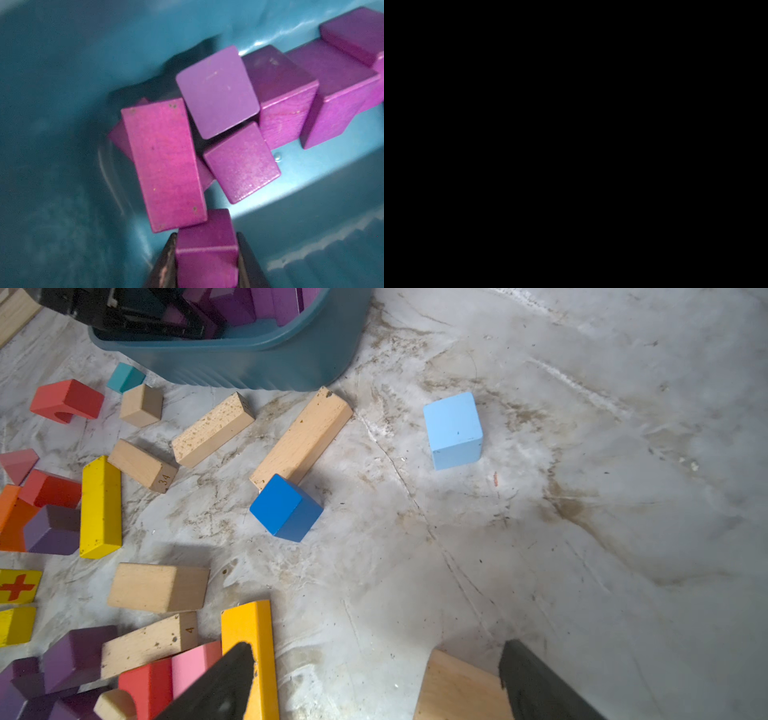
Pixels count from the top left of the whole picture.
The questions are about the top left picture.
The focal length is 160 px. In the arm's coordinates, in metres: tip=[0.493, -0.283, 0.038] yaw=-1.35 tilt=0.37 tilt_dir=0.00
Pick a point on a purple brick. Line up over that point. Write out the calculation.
Purple brick: at (206, 239)
Where the gripper would land: (210, 240)
Offset right in the picture ≈ -0.003 m
Offset up in the picture ≈ 0.015 m
Picture right, in the arm's axes = (cos(yaw), sin(yaw)) = (cos(-1.35), sin(-1.35)) = (0.219, -0.976)
Picture up, in the arm's axes = (-sin(yaw), cos(yaw)) = (0.976, 0.219)
Move = offset right × picture right + offset up × picture up = -0.003 × (0.219, -0.976) + 0.015 × (0.976, 0.219) = (0.014, 0.006) m
Target = tip + move = (0.493, -0.283) + (0.014, 0.006) = (0.507, -0.277) m
Distance to move = √(0.014² + 0.006²) = 0.015 m
Lined up before moving (within 0.02 m)? 0.015 < 0.02, so yes
